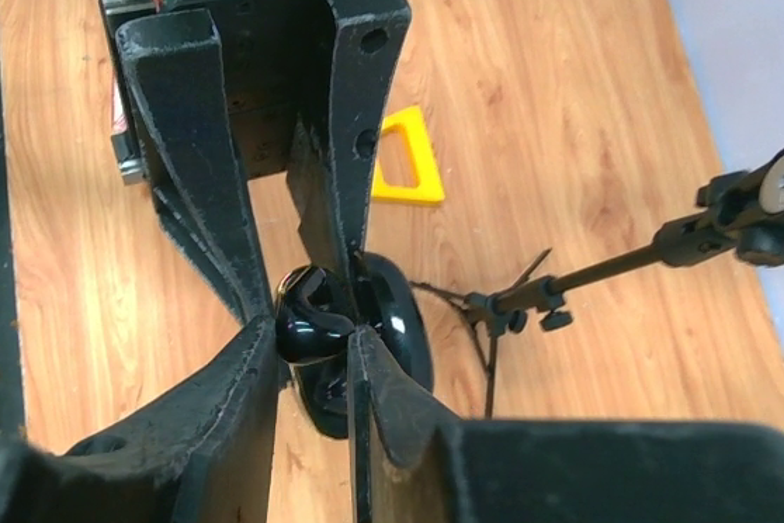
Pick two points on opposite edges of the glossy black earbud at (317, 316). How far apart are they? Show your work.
True span ~ 1.7 cm
Opposite edges: (276, 316), (347, 316)
Span in pixels = 347 - 276 = 71 px
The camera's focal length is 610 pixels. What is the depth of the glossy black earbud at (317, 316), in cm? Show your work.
Depth = focal length * true span / span in pixels = 610 * 1.7 / 71 = 14.6 cm
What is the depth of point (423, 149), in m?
0.574
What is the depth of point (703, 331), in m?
0.594
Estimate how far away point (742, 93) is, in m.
0.611
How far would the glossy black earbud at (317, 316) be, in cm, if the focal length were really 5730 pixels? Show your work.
Depth = focal length * true span / span in pixels = 5730 * 1.7 / 71 = 137.2 cm
